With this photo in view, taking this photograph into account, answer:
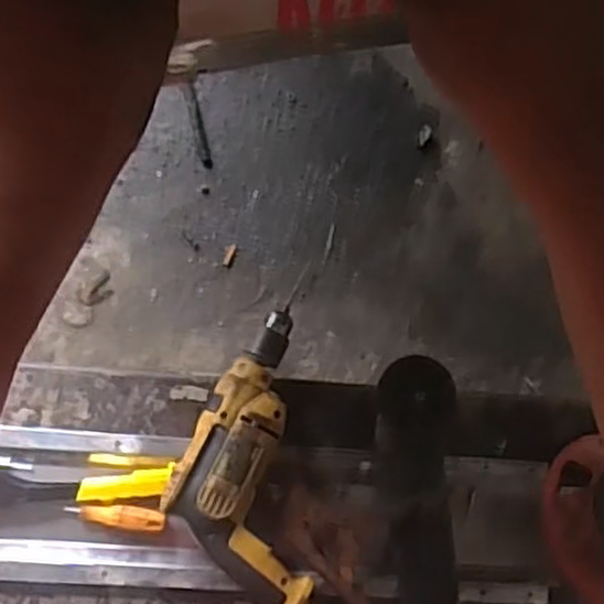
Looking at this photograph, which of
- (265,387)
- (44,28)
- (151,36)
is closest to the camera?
(44,28)

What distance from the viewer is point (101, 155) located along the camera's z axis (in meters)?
0.285

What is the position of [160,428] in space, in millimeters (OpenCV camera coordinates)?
(-150, 134, 863)

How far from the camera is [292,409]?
879mm

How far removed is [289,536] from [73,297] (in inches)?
26.45

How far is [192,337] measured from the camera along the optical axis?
135.0 centimetres

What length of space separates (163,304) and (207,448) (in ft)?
1.914

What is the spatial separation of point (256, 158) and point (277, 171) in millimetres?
41

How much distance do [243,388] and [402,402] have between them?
0.161 meters

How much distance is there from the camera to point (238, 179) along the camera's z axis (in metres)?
1.383

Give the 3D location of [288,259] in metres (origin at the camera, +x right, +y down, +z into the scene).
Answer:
(-0.023, -0.072, 1.384)

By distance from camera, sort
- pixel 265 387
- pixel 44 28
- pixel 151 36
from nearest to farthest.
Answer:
1. pixel 44 28
2. pixel 151 36
3. pixel 265 387

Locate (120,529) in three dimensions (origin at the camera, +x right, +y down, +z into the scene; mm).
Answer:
(-185, 232, 827)

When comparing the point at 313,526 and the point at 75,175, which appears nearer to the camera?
the point at 75,175

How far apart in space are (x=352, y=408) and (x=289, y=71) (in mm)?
733

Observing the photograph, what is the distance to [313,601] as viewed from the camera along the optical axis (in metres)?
0.832

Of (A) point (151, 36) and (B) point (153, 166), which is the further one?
(B) point (153, 166)

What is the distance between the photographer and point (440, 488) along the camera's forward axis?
0.813 meters

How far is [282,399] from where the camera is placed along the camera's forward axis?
2.833 feet

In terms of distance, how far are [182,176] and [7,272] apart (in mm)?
1117

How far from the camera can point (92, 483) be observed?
82.3 cm

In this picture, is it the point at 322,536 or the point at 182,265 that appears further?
the point at 182,265

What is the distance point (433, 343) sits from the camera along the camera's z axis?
54.18 inches
